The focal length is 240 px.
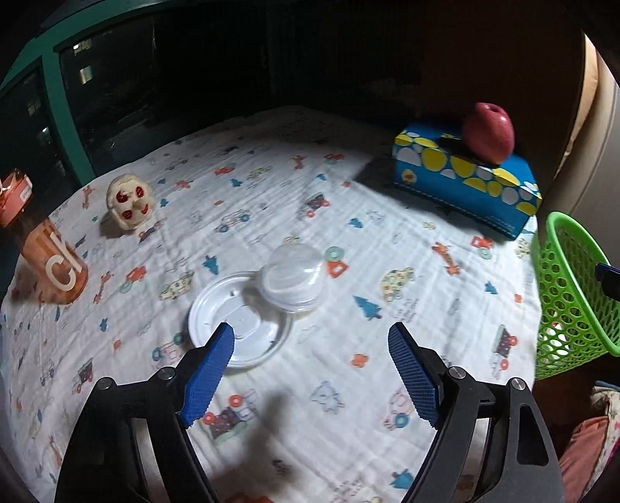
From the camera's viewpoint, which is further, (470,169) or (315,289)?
(470,169)

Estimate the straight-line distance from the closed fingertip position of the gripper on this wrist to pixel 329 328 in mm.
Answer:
79

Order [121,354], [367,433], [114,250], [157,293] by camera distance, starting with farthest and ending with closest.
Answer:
[114,250], [157,293], [121,354], [367,433]

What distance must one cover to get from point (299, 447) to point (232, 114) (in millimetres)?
728

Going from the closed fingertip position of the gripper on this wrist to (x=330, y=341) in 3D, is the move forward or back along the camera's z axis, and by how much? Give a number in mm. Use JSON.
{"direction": "forward", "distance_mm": 66}

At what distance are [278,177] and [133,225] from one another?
24.6cm

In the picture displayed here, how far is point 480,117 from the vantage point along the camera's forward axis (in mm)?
196

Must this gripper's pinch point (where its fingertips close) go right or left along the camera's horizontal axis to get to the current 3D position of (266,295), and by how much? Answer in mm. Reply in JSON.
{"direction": "left", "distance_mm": 36}

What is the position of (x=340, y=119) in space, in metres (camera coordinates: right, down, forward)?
(0.082, -0.381, 0.548)

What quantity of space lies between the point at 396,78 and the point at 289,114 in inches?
12.21

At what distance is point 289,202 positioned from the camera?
0.32 meters

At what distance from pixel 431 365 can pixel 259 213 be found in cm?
27.6

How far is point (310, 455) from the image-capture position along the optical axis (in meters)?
0.14

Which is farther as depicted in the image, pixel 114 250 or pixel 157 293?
pixel 114 250

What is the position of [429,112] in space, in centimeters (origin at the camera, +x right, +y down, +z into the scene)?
(22.9, -28.7, 34.5)

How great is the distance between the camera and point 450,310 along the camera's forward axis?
0.20m

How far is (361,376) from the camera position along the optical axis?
175 mm

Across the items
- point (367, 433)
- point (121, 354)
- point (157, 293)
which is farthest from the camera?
point (157, 293)

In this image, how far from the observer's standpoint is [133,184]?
26.8 cm

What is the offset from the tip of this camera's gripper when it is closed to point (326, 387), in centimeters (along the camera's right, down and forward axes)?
(1.3, 6.4, 4.0)

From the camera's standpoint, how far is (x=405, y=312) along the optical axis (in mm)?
209

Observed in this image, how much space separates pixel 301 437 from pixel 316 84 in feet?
2.62

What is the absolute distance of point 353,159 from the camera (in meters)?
0.39

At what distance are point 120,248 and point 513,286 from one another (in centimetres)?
53.9

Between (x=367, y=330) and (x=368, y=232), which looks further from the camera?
(x=368, y=232)

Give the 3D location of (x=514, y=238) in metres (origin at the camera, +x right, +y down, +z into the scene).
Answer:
(0.302, -0.036, 0.254)

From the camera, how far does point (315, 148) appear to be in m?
0.43
